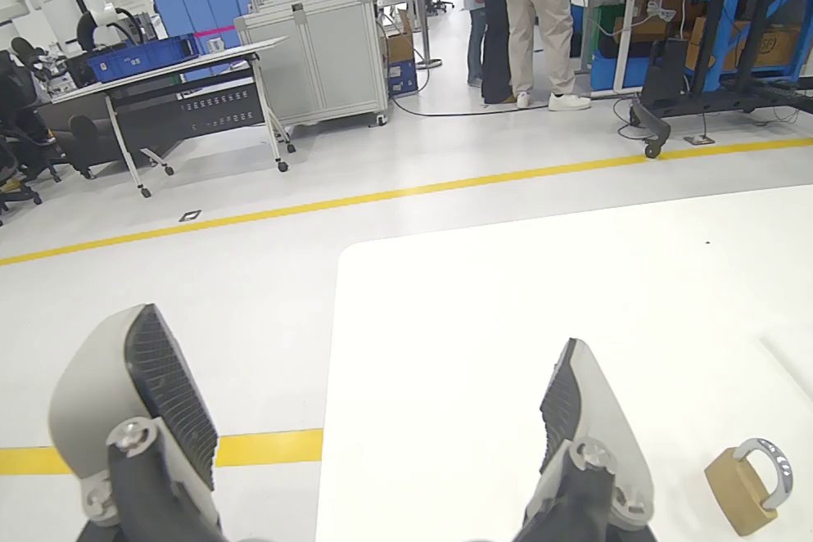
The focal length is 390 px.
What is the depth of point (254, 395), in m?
1.324
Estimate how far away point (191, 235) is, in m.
2.235
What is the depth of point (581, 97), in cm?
259.1
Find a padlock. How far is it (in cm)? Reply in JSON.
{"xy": [740, 501], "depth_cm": 22.3}
